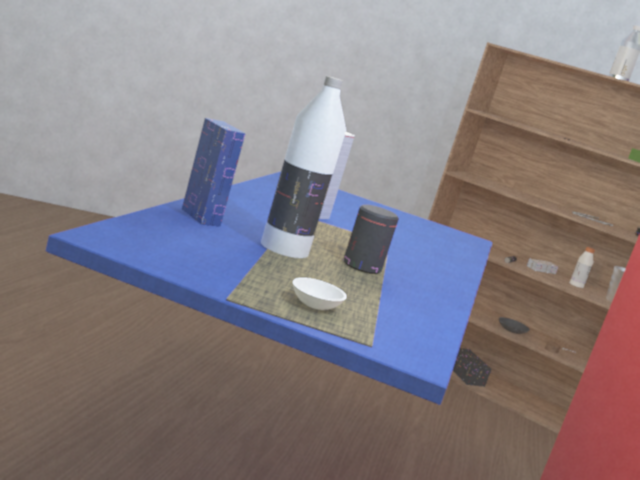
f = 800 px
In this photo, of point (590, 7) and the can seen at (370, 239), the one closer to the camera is the can seen at (370, 239).
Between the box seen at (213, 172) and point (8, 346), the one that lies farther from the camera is point (8, 346).
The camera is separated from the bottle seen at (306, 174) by 1.35 meters.
